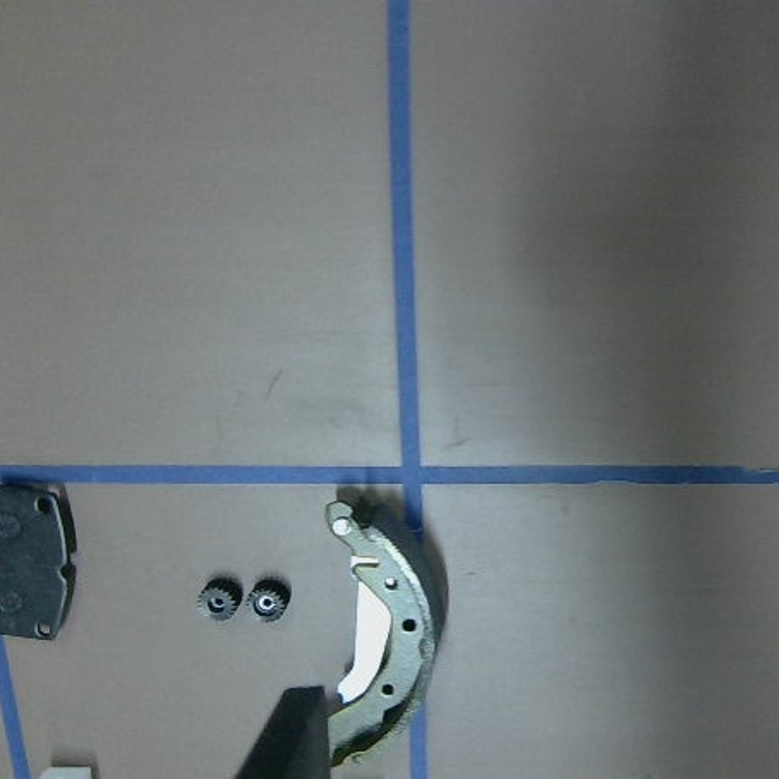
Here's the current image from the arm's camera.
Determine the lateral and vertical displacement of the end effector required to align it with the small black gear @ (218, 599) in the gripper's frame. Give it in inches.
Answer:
6.9 in left and 3.1 in down
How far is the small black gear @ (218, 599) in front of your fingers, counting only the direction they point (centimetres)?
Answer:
27.7 cm
